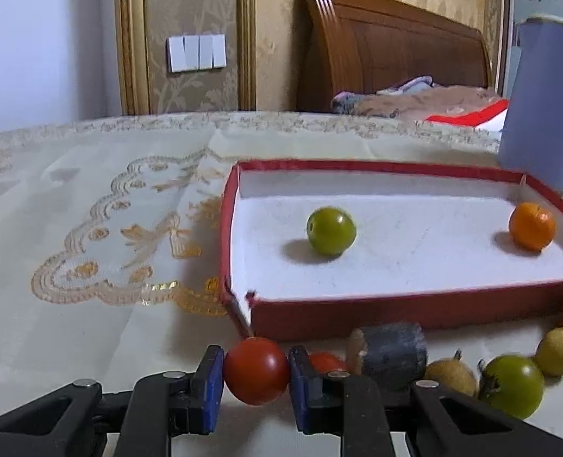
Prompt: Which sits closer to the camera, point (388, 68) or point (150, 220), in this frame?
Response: Point (150, 220)

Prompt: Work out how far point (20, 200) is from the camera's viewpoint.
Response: 359mm

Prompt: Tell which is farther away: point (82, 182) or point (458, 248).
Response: Point (82, 182)

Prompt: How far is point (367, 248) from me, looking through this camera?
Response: 297mm

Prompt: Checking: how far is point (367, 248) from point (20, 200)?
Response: 342mm

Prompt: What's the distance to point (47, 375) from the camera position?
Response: 172mm

